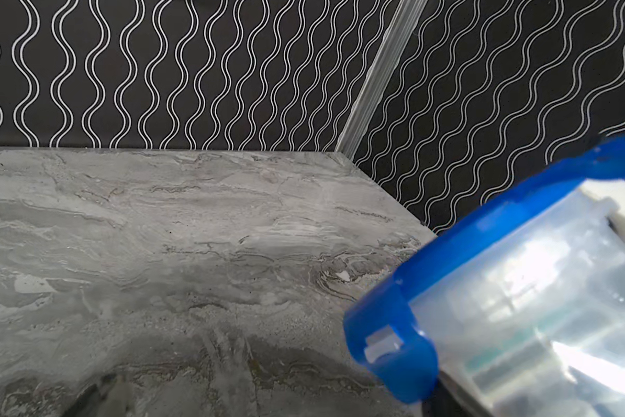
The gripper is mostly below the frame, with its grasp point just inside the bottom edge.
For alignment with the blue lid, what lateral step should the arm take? 35 mm right
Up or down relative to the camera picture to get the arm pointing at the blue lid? up
